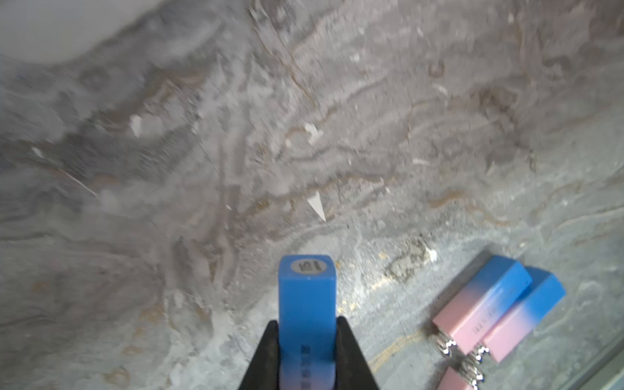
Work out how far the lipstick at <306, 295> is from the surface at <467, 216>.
16.2 cm

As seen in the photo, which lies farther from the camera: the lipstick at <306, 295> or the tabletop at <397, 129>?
The tabletop

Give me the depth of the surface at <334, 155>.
17.0 cm

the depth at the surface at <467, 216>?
18.4 cm

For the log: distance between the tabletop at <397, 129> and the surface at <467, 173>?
6.3 cm

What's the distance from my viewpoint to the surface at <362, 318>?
17.3 cm

